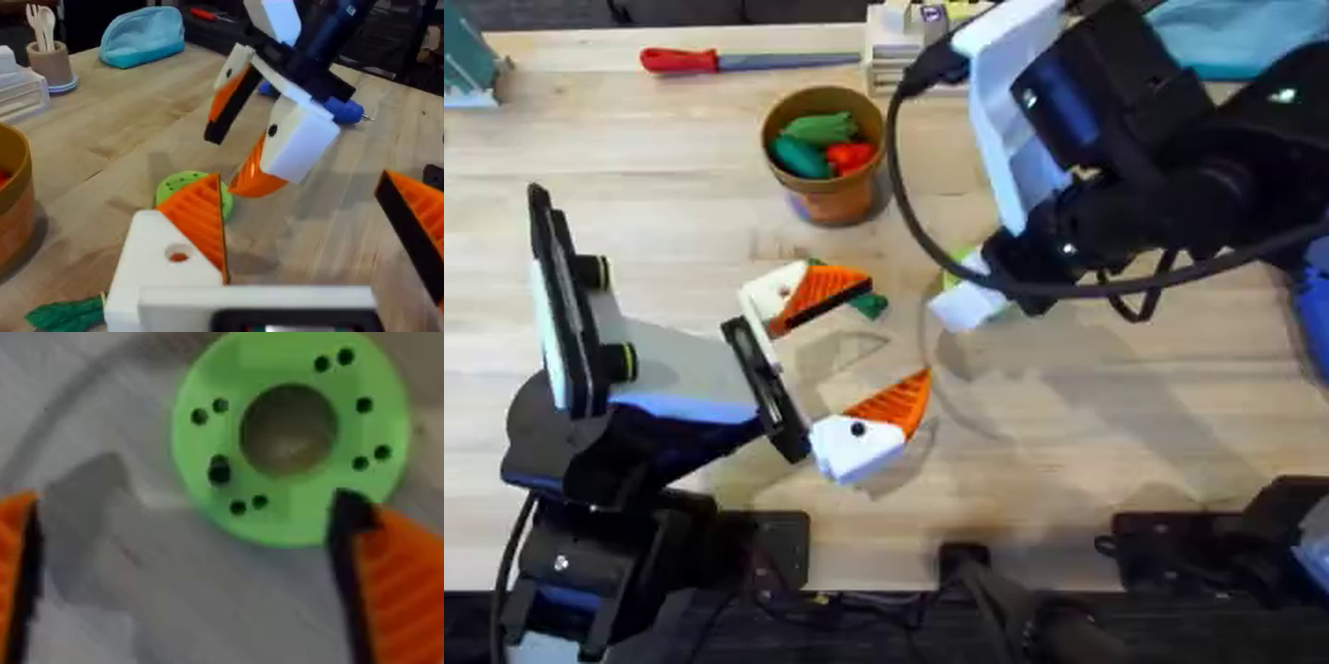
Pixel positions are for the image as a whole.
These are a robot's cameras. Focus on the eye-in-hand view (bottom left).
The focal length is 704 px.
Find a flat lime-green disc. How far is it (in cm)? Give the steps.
Location: (300, 505)
Endpoints: (188, 495), (390, 361)
Size in the image = √((390 − 188)² + (495 − 361)²) = 242 px
Physical size ≈ 8.8 cm
Depth = focal length × physical size ÷ size in the image = 704 × 8.8 ÷ 242 = 25.6 cm
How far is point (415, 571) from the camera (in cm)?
17.1
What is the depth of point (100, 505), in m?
0.289
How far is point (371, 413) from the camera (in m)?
0.256
